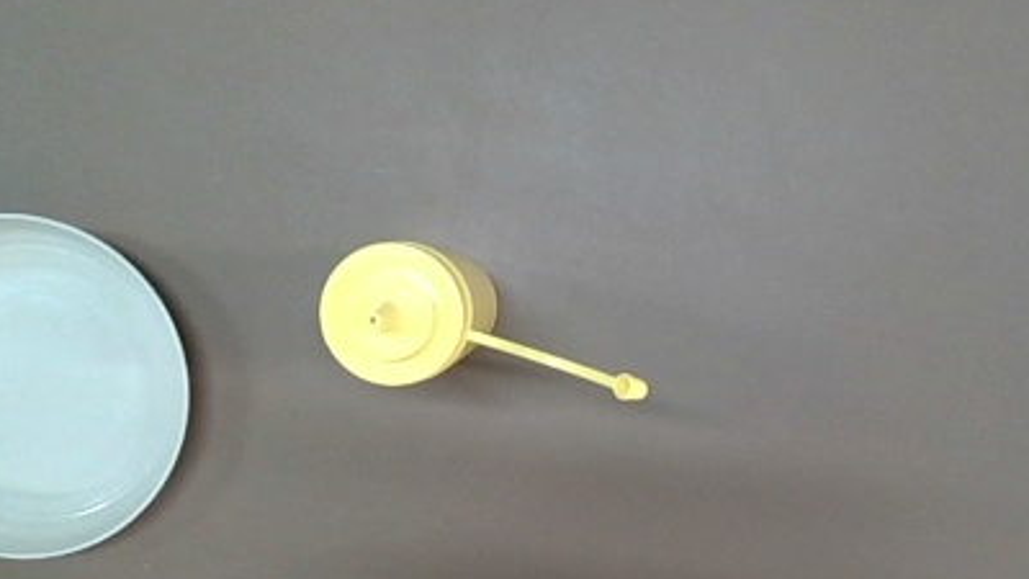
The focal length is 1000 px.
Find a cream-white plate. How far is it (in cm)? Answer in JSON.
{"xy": [11, 376], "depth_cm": 58.2}
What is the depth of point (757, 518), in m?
0.60
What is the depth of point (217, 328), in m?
0.59
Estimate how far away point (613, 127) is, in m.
0.58
